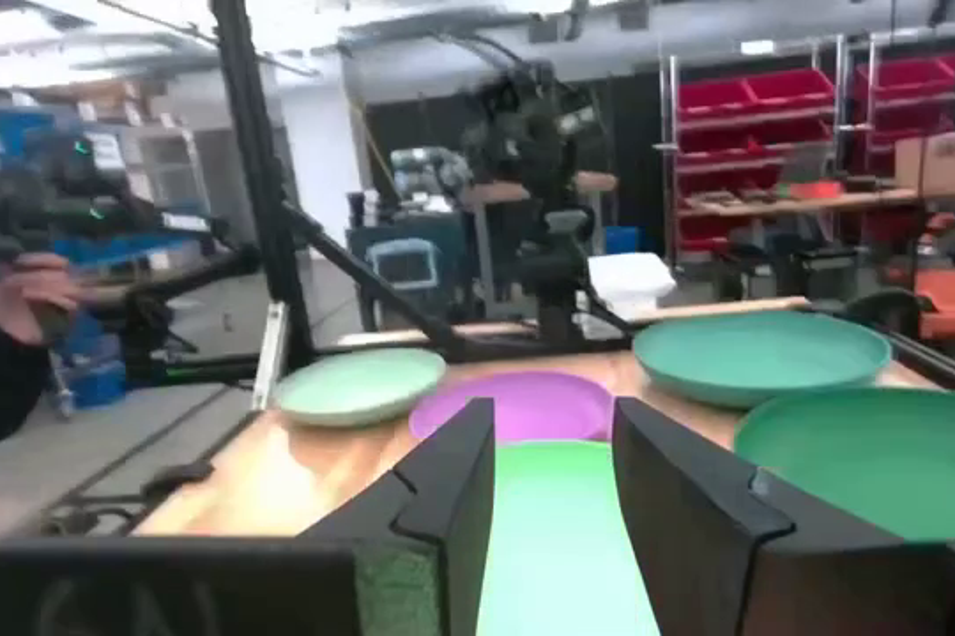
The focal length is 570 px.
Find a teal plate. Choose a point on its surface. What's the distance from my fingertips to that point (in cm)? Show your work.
Where the fingertips would meet: pixel (551, 419), depth ~ 10.9 cm
Teal plate: pixel (738, 359), depth ~ 66.8 cm
Ahead = object depth - fingertip depth = 66.8 - 10.9 = 55.9 cm
Right of the fingertips ~ 27.4 cm
Down from the fingertips ~ 2.5 cm
Total distance = sqrt(ahead**2 + right**2 + down**2) = sqrt(55.9**2 + 27.4**2 + 2.5**2) = 62.3 cm
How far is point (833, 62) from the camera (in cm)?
422.6
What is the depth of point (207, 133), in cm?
415.6
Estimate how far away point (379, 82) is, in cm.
488.5
